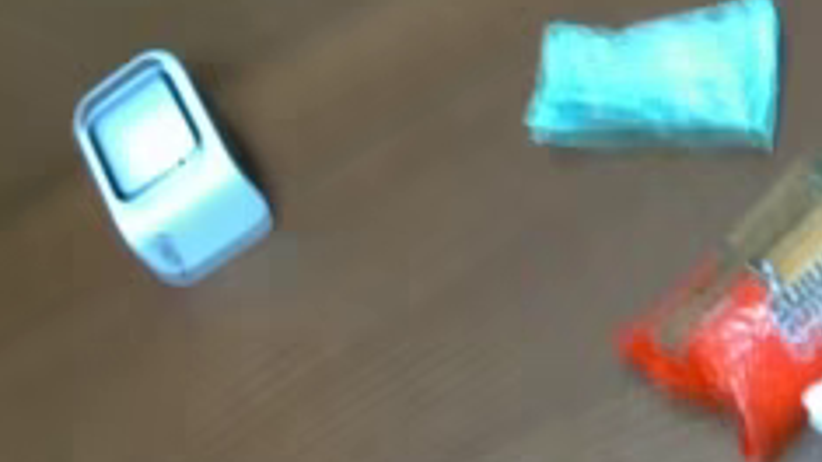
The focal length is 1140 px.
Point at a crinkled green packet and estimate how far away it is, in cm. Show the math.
Location: (666, 82)
Edge pixels: (544, 66), (775, 70)
Apparent size = √((775 − 544)² + (70 − 66)²) = 231 px
Real size ≈ 12.4 cm
Distance from the camera = focal length × real size ÷ apparent size = 1140 × 12.4 ÷ 231 = 61.2 cm
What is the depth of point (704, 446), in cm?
52.9
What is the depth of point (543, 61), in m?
0.710
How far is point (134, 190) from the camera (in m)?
0.751
